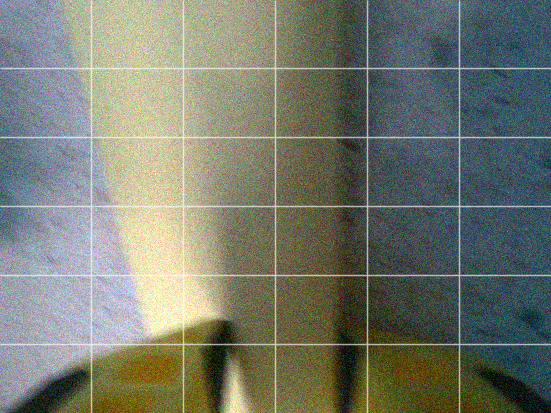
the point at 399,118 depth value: 6.5 cm
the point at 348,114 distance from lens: 7.0 cm
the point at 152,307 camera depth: 13.0 cm
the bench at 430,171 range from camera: 6.5 cm
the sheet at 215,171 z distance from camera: 8.3 cm
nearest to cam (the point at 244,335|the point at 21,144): The point at 244,335
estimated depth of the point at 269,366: 8.9 cm
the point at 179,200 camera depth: 9.7 cm
